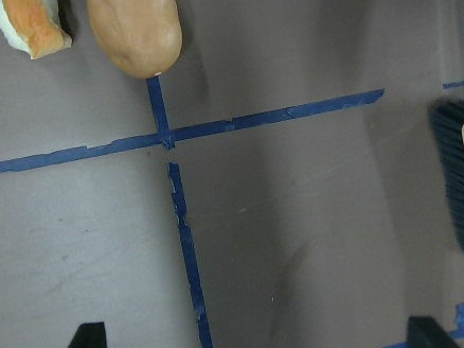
Poking the potato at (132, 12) so it moves away from the image's vertical centre line: left or right side?
right
If I slice the image with a vertical cut through the gripper, which piece, right or left, would not contain the potato?
right
